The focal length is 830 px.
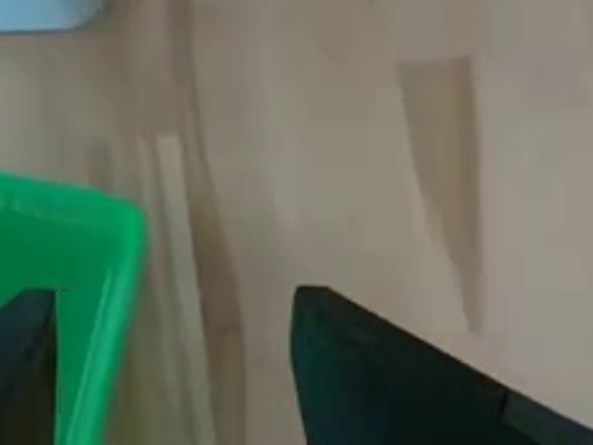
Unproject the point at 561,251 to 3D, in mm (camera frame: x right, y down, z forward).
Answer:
(100, 11, 357)

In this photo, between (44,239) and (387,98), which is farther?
(387,98)

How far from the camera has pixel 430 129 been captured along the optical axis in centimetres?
35.9

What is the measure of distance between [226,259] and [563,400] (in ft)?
0.45

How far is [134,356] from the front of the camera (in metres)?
0.33

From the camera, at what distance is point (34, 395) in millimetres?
81

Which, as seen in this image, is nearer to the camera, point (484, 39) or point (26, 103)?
point (26, 103)

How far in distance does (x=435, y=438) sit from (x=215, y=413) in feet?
0.87

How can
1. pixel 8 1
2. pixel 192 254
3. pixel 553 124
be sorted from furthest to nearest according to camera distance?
pixel 553 124 → pixel 192 254 → pixel 8 1

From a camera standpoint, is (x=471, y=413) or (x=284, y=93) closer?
(x=471, y=413)

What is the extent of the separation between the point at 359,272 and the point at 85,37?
5.96 inches

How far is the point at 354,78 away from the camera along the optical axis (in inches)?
14.11

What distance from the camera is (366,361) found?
3.40 inches

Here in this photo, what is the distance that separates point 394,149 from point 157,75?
103mm

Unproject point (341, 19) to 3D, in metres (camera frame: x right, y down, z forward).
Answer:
(0.018, -0.087, 0.362)

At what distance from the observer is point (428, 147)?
14.06 inches

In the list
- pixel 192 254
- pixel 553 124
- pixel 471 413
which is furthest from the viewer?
pixel 553 124

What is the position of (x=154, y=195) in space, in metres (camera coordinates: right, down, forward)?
(-0.059, -0.011, 0.339)

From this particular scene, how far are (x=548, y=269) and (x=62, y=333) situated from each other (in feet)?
0.63

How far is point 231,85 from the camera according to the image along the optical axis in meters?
0.35

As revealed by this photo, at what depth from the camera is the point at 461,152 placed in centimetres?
35.9

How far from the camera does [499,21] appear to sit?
1.216 ft

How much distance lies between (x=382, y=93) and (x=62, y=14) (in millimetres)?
137
